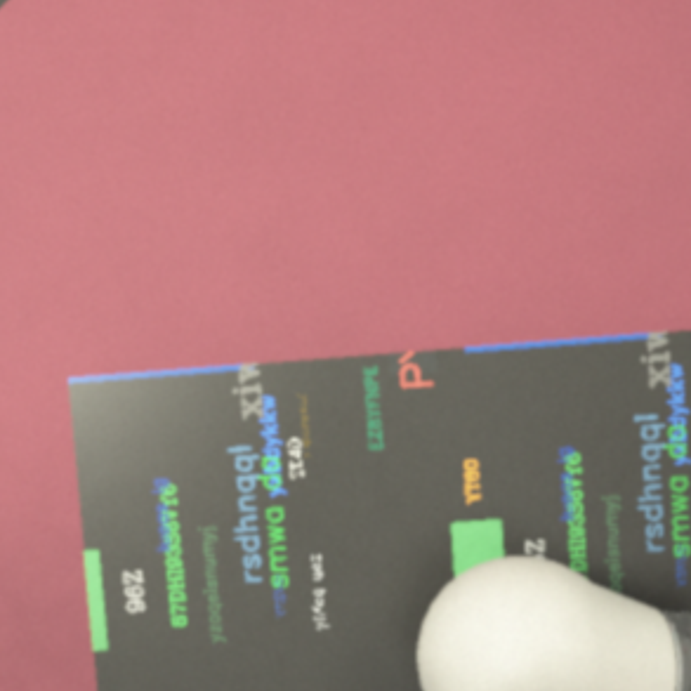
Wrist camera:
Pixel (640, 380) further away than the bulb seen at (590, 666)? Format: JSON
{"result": true}

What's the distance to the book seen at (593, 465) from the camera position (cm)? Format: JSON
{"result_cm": 23.9}

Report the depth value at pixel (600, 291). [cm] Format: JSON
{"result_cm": 27.3}

